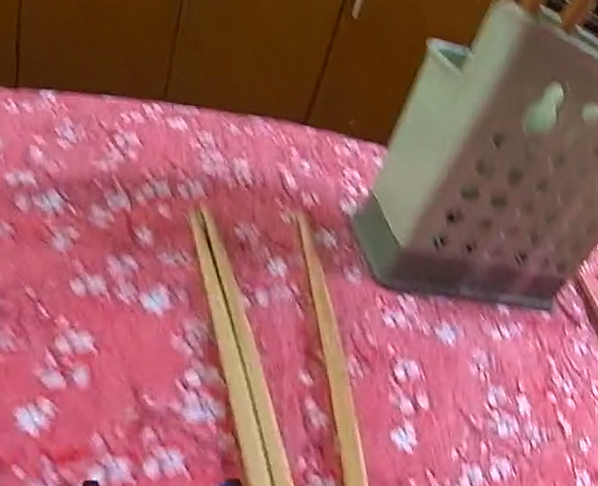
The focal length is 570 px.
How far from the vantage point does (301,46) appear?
1419mm

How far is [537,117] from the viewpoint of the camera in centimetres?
22.2

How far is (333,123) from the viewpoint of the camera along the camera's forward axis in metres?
1.59

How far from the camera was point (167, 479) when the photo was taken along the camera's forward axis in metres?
0.16

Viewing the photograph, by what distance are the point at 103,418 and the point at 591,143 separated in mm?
236

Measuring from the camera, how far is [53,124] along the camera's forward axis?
292 mm

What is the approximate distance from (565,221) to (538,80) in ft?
0.30

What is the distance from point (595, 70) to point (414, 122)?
0.295 ft

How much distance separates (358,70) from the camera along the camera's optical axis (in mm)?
1493

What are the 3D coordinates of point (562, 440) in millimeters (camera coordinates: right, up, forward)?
(128, -83, 236)

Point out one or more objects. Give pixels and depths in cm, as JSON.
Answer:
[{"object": "grey perforated utensil holder", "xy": [527, 175], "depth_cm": 24.5}]

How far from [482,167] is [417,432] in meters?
0.12

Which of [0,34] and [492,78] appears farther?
[0,34]

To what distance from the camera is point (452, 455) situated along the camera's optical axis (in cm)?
20.5

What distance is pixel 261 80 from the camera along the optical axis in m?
1.46

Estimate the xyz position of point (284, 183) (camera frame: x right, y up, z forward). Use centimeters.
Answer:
(-0.7, 3.2, 31.0)

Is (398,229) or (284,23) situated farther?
(284,23)

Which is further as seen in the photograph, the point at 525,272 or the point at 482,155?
the point at 525,272
